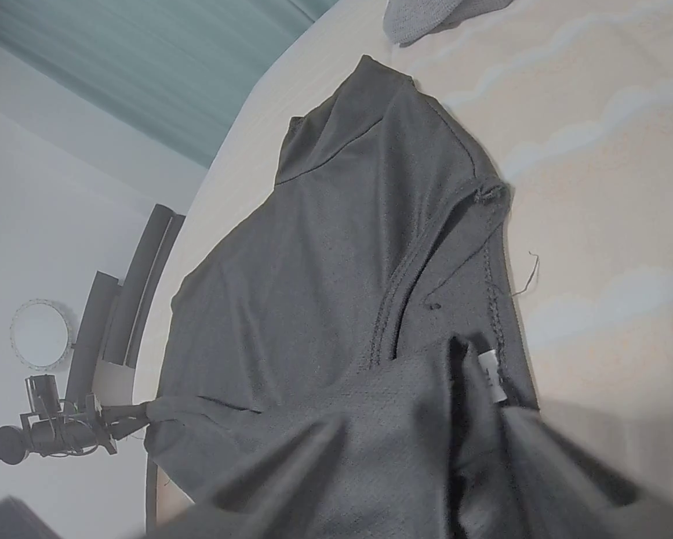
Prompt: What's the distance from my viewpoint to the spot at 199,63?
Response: 63.8 inches.

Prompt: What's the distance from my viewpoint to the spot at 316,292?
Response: 7.7 inches.

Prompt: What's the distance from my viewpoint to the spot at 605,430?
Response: 2.3 inches.

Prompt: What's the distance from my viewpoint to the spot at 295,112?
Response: 17.9 inches.

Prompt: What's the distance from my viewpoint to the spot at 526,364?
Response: 3.3 inches.

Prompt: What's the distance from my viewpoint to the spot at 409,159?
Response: 6.2 inches.

